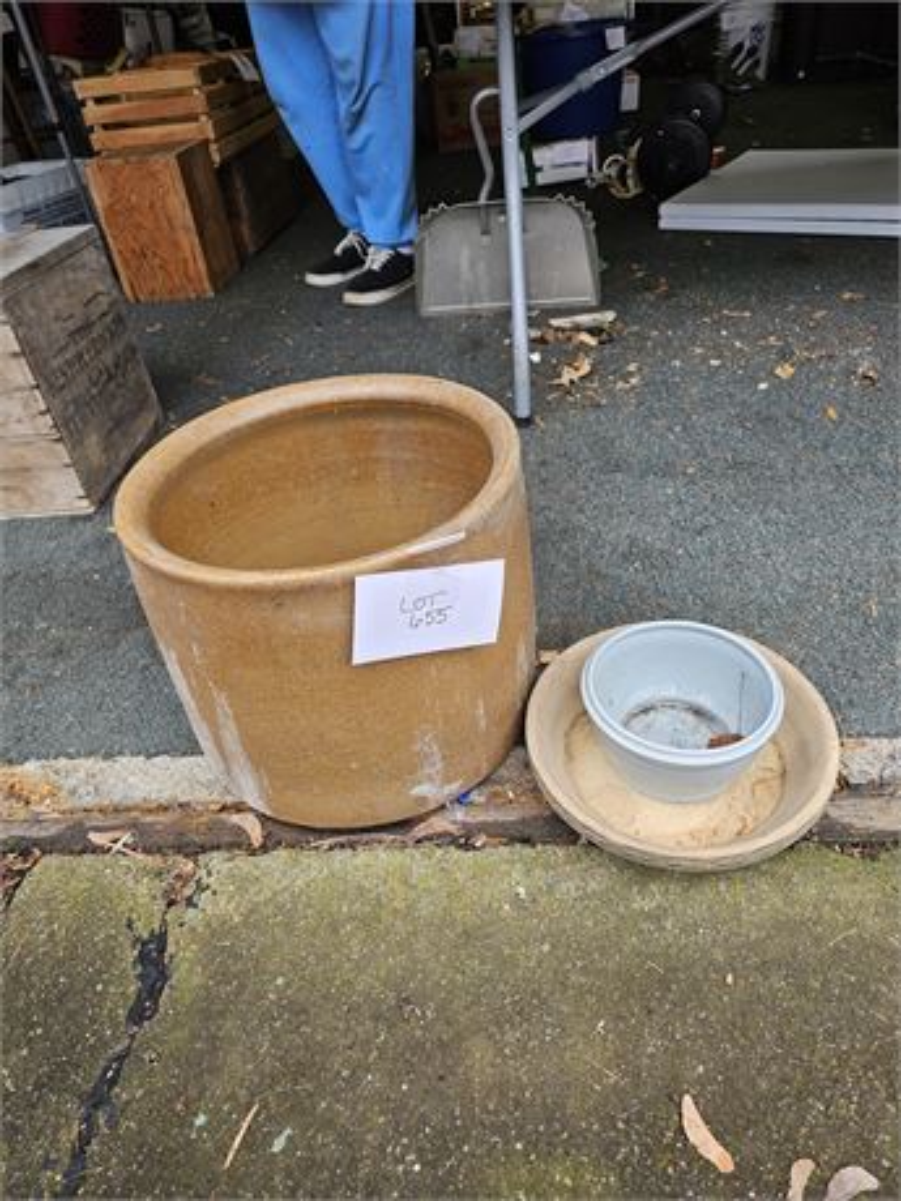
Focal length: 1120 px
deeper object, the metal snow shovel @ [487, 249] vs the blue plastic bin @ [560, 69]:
The blue plastic bin
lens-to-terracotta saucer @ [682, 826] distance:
5 ft
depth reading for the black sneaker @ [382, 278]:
9 ft
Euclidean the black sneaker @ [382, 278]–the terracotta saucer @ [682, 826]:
6 ft
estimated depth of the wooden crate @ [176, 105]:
9 ft
